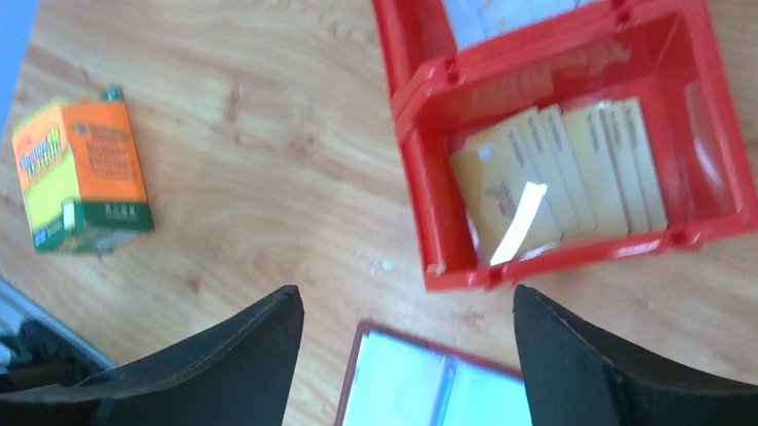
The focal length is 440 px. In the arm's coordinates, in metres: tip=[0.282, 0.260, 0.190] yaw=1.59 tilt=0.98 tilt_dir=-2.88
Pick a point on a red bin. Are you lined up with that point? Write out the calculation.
Red bin: at (593, 251)
Going straight down, the gripper lands at: (467, 287)
Gap right in the picture ≈ 0.067 m
Gap up in the picture ≈ 0.019 m
Picture right, in the arm's axes = (cos(yaw), sin(yaw)) = (cos(1.59), sin(1.59)) = (-0.019, 1.000)
Picture up, in the arm's axes = (-sin(yaw), cos(yaw)) = (-1.000, -0.019)
Move = gap right × picture right + gap up × picture up = 0.067 × (-0.019, 1.000) + 0.019 × (-1.000, -0.019) = (-0.020, 0.067) m
New position = tip + move = (0.282, 0.260) + (-0.020, 0.067) = (0.262, 0.327) m
Length of the move = √((-0.020)² + 0.067²) = 0.070 m
Lined up (within 0.02 m)? 0.070 ≥ 0.02, so no
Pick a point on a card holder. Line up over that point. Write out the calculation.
Card holder: at (438, 413)
Going straight down, the gripper lands at: (467, 287)
Gap right in the picture ≈ -0.036 m
Gap up in the picture ≈ -0.091 m
Picture right, in the arm's axes = (cos(yaw), sin(yaw)) = (cos(1.59), sin(1.59)) = (-0.019, 1.000)
Picture up, in the arm's axes = (-sin(yaw), cos(yaw)) = (-1.000, -0.019)
Move = gap right × picture right + gap up × picture up = -0.036 × (-0.019, 1.000) + (-0.091) × (-1.000, -0.019) = (0.092, -0.034) m
New position = tip + move = (0.282, 0.260) + (0.092, -0.034) = (0.374, 0.226) m
Length of the move = √(0.092² + (-0.034)²) = 0.098 m
Lined up to begin with (within 0.02 m)? 0.098 ≥ 0.02, so no
